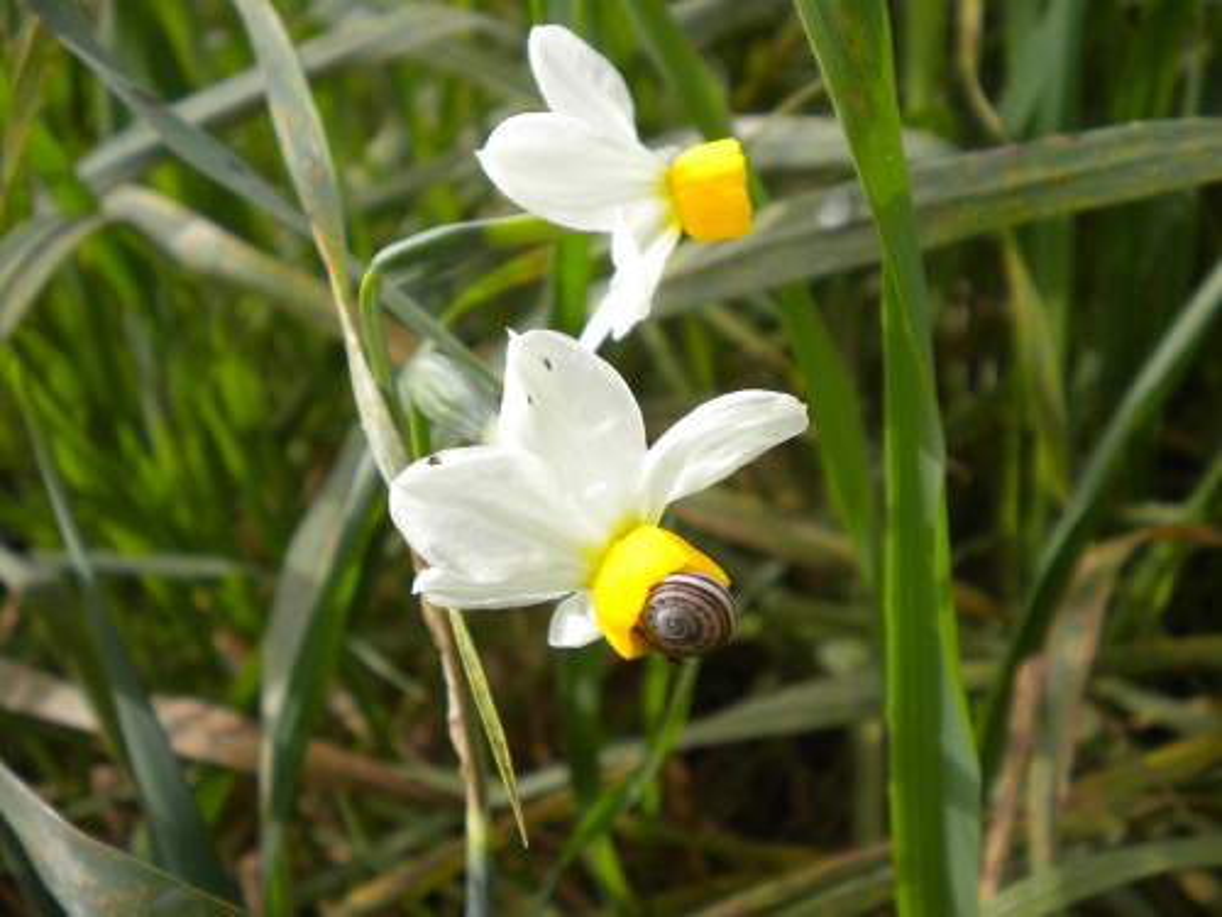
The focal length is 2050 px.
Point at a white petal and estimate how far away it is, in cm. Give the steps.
Pixel: (575, 426)
Opposite edges: (526, 333), (626, 522)
Size in pixels = √((626 − 526)² + (522 − 333)²) = 214 px
Actual size ≈ 2.0 cm
Depth = focal length × actual size / size in pixels = 2050 × 2.0 / 214 = 19.2 cm
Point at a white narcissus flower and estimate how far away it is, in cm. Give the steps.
Pixel: (573, 492)
Opposite edges: (421, 556), (802, 404)
Size in pixels = √((802 − 421)² + (556 − 404)²) = 410 px
Actual size ≈ 3.8 cm
Depth = focal length × actual size / size in pixels = 2050 × 3.8 / 410 = 19.0 cm
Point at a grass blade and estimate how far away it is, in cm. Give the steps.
Pixel: (133, 707)
Opposite edges: (20, 380), (216, 893)
Size in pixels = √((216 − 20)² + (893 − 380)²) = 549 px
Actual size ≈ 6.8 cm
Depth = focal length × actual size / size in pixels = 2050 × 6.8 / 549 = 25.4 cm
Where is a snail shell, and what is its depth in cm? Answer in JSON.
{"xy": [687, 615], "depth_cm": 18.2}
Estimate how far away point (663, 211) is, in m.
0.210
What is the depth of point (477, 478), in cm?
18.4
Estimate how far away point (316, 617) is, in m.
0.270
